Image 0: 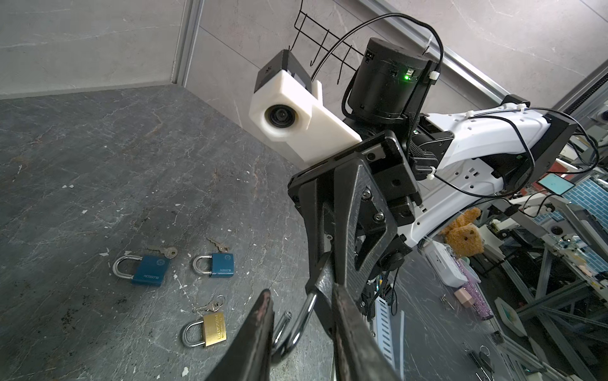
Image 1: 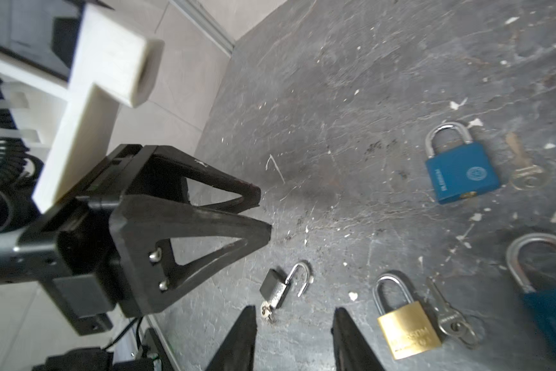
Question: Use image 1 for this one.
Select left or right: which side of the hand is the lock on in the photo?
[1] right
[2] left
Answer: 1

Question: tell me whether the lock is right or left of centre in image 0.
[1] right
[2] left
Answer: 2

